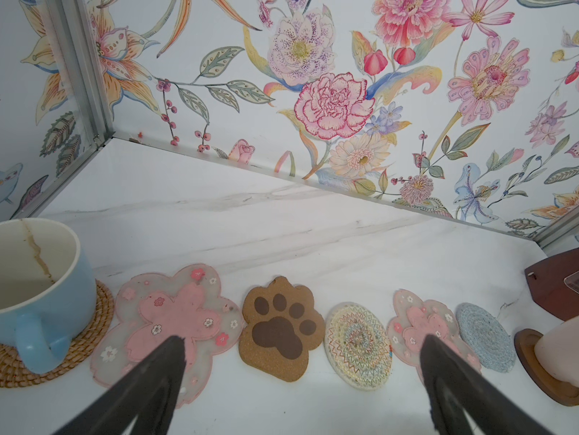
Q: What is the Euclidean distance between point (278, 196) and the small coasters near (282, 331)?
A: roughly 254 mm
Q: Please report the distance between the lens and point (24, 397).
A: roughly 239 mm
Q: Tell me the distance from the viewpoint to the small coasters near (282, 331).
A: roughly 327 mm
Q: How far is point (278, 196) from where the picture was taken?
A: roughly 504 mm
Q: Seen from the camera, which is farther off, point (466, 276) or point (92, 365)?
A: point (466, 276)
